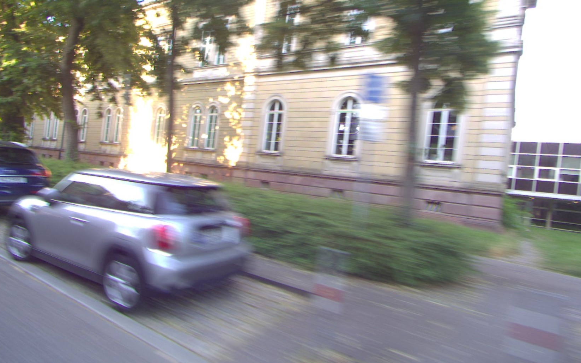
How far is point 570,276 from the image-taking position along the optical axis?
24.9 feet

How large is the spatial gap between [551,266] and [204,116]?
23.6 meters

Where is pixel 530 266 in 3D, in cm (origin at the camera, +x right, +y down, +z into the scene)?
(565, 193, 815)

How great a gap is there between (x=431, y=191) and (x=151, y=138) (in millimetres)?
23411

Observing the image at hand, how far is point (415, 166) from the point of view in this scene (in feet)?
20.2

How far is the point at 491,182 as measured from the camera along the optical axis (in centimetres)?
1563

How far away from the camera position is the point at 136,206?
443 cm

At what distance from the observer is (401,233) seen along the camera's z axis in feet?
18.3

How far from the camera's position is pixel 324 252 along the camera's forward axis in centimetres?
580

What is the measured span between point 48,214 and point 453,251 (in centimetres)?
598

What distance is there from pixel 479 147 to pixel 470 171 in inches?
44.7

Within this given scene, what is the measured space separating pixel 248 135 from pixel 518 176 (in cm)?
3196

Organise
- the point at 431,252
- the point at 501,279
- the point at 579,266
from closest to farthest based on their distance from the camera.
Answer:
the point at 431,252 → the point at 501,279 → the point at 579,266

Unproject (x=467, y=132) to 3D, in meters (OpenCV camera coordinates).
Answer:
(8.30, -2.19, 16.38)

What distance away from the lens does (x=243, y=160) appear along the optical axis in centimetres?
2357

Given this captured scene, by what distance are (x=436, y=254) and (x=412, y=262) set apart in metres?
0.68

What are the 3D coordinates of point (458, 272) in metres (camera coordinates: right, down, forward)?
(2.65, 1.38, 5.47)

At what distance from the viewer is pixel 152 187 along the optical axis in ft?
12.5

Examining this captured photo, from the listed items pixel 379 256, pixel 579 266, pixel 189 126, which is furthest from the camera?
pixel 189 126

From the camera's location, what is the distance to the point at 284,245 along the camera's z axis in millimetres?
5735

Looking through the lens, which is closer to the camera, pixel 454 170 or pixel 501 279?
pixel 501 279

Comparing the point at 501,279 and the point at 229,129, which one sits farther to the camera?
the point at 229,129

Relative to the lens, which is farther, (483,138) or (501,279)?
(483,138)
